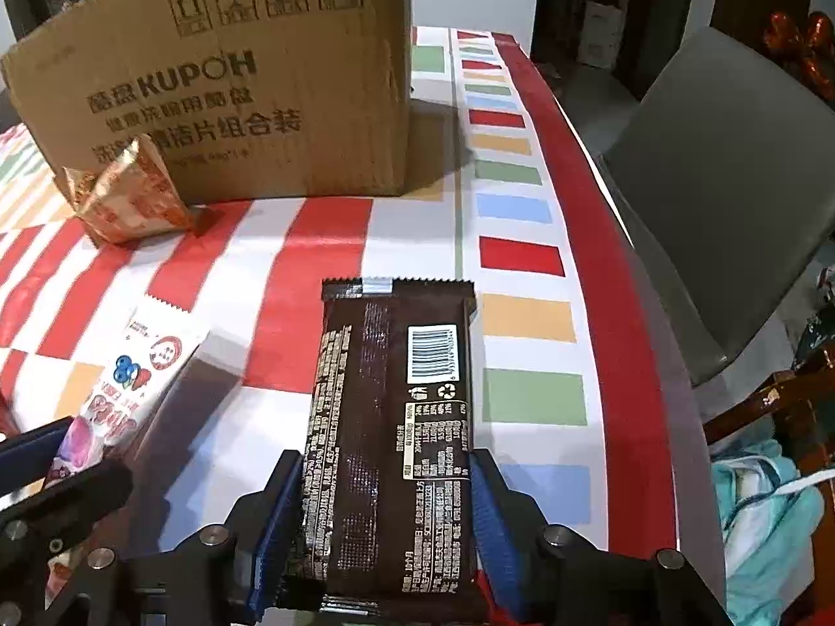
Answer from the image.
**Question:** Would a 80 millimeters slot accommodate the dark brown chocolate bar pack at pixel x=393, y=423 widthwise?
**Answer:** Yes

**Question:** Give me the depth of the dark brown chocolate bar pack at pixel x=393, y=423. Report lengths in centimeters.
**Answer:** 12.0 centimeters

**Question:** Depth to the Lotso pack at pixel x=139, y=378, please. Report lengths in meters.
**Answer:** 0.119 meters

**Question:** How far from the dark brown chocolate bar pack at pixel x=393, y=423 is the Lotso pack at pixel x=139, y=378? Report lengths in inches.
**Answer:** 3.4 inches

